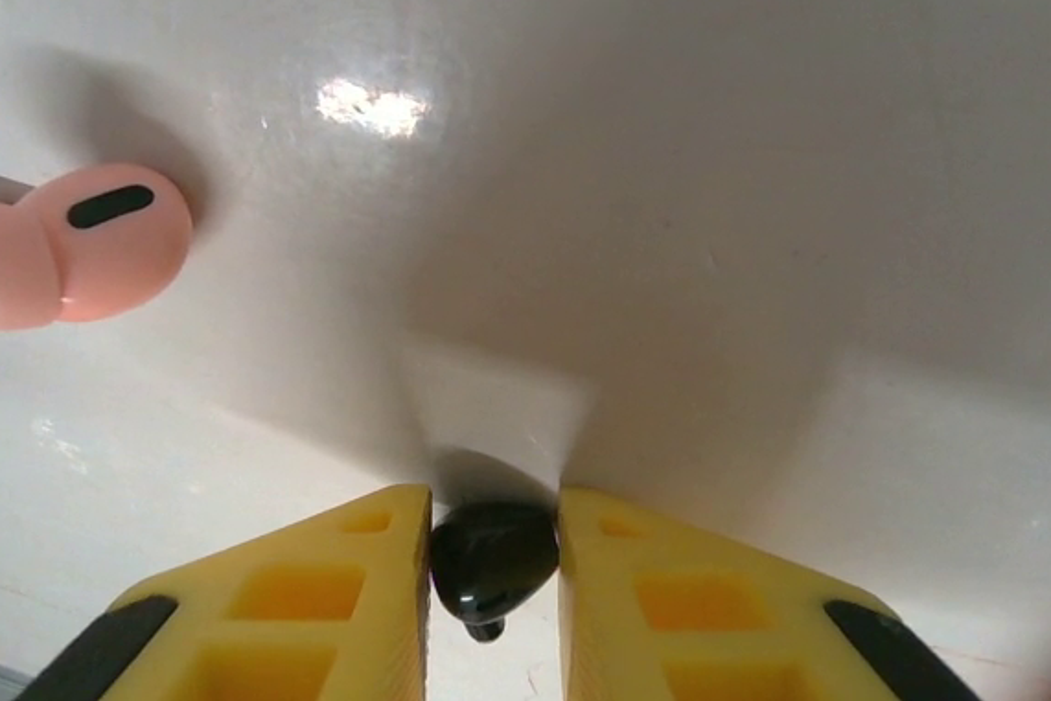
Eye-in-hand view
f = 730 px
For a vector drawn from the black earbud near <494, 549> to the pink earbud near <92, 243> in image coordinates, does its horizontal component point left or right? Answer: left
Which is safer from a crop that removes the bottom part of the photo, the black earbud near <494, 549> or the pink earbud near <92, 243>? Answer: the pink earbud
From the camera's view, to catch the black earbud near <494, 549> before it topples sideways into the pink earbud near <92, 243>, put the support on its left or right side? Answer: left
